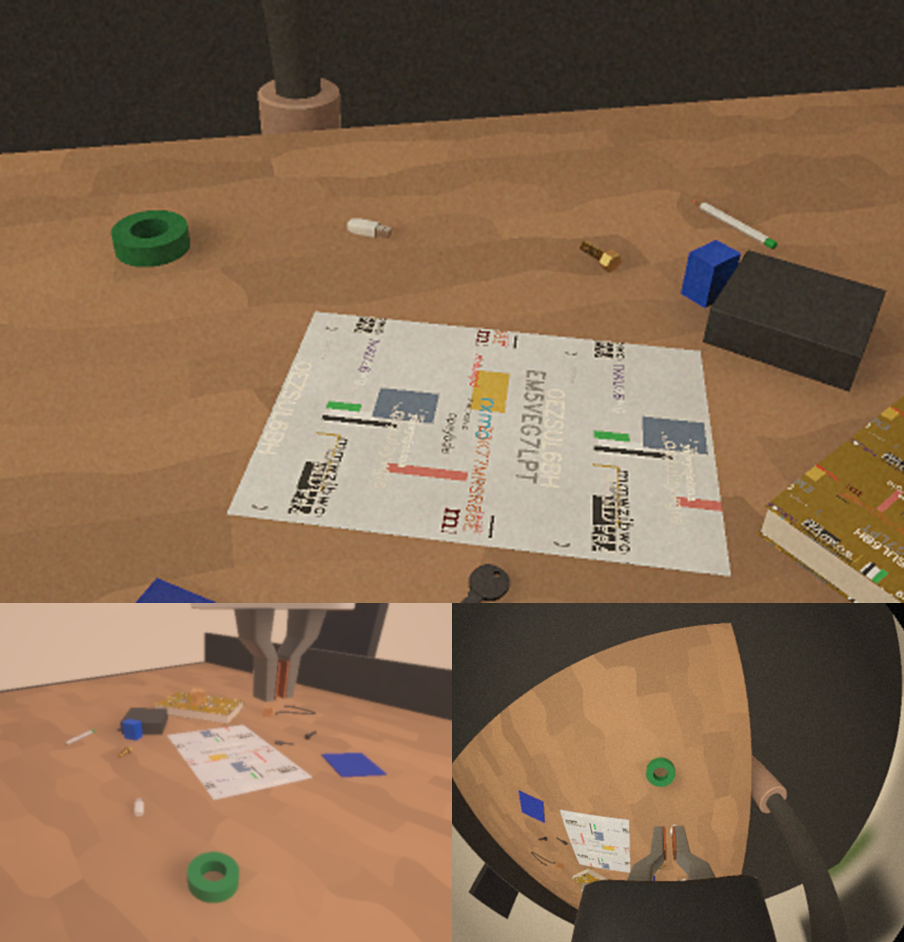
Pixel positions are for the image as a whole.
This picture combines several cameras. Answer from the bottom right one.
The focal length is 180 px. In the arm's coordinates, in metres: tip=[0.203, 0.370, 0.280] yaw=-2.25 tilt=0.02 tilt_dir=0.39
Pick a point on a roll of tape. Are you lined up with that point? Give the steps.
Roll of tape: pixel (657, 779)
Spot straight below the gripper: (664, 733)
Error right in the picture ~ -0.015 m
Error up in the picture ~ -0.097 m
Picture right, in the arm's axes = (cos(yaw), sin(yaw)) = (cos(-2.25), sin(-2.25)) = (-0.628, -0.778)
Picture up, in the arm's axes = (-sin(yaw), cos(yaw)) = (0.778, -0.628)
Move = error right * picture right + error up * picture up = -0.015 * (-0.628, -0.778) + (-0.097) * (0.778, -0.628) = (-0.066, 0.073) m
New position = tip + move = (0.203, 0.370) + (-0.066, 0.073) = (0.137, 0.443) m
Length of the move = sqrt((-0.066)**2 + 0.073**2) = 0.098 m
Lined up (within 0.02 m)? 0.098 >= 0.02, so no
